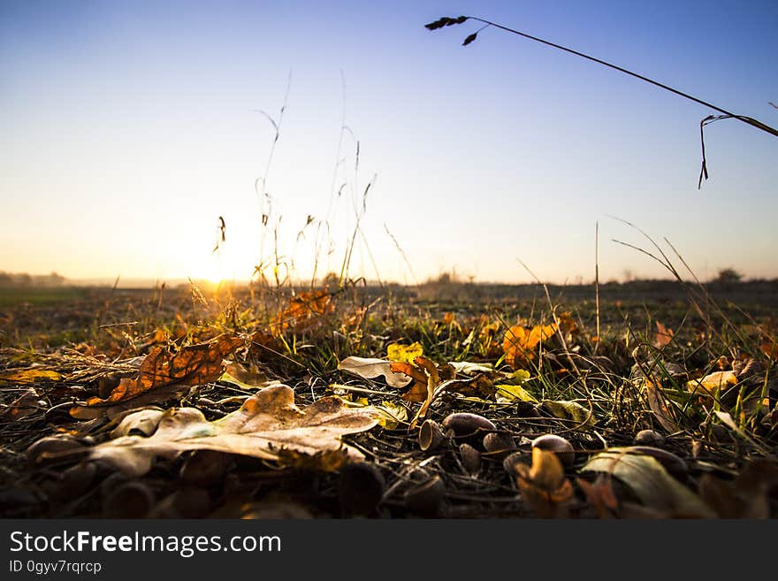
The physical length of the acorn @ (467, 424) comes to roughly 2.3 centimeters.
Of the fallen leaf @ (240, 432) and the yellow leaf @ (570, 411), the one nearer the lens is the fallen leaf.
